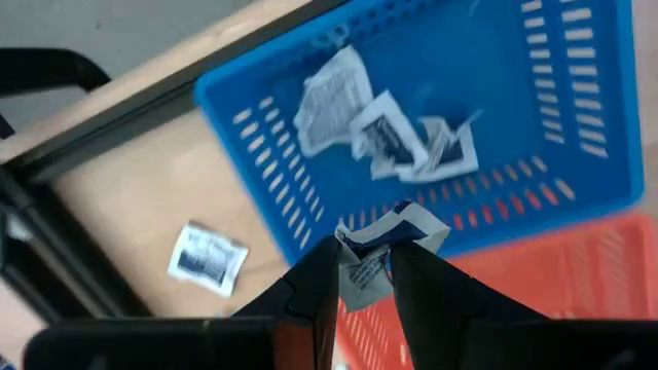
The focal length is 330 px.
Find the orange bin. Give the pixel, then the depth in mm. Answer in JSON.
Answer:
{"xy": [576, 278], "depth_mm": 200}

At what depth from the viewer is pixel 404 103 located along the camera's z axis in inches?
6.81

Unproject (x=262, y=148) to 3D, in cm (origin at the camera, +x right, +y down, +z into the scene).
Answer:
(-3.3, -1.9, 15.9)

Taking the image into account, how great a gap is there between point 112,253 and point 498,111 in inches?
10.80

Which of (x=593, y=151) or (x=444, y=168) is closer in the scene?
(x=593, y=151)

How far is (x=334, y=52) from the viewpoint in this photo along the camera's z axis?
16.7cm

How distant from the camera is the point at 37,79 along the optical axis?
0.254 metres

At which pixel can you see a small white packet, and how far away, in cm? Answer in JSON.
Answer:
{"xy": [382, 238], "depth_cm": 10.4}

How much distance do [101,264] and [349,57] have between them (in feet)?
0.745

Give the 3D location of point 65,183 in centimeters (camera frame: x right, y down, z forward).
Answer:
(-18.1, -0.3, 22.4)

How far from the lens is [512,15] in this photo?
0.494ft

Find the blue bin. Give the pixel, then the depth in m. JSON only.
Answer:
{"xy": [442, 93], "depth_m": 0.169}

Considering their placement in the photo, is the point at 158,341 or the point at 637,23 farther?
the point at 637,23

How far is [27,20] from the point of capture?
93.2 centimetres

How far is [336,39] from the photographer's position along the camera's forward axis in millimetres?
149

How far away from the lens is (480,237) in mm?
147

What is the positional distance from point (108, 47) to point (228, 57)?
1026 mm

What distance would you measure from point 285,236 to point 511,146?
0.416 feet

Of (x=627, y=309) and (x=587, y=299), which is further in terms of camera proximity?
(x=587, y=299)

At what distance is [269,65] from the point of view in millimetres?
139
